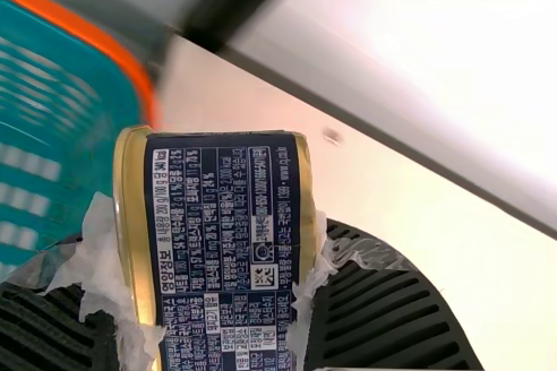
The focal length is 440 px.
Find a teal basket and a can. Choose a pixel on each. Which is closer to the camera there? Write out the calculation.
Teal basket: pixel (13, 110), depth ≈ 34.6 cm
Can: pixel (216, 212), depth ≈ 10.5 cm
Depths: 10.5 < 34.6
Closer: can
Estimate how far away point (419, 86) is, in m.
0.405
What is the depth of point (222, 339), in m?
0.112
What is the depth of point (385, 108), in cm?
44.9
